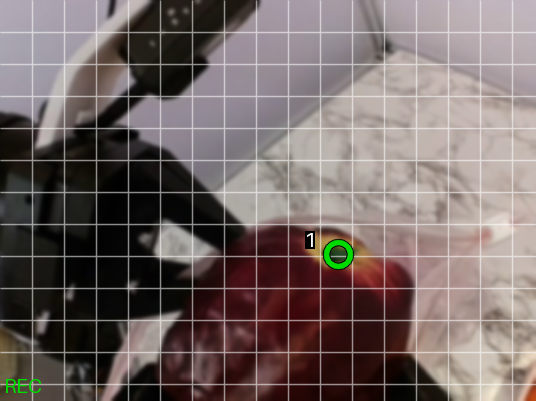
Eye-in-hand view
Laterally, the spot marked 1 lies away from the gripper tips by 17 mm to the right.
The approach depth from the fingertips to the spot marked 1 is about 9 mm.
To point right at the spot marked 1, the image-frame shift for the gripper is up.
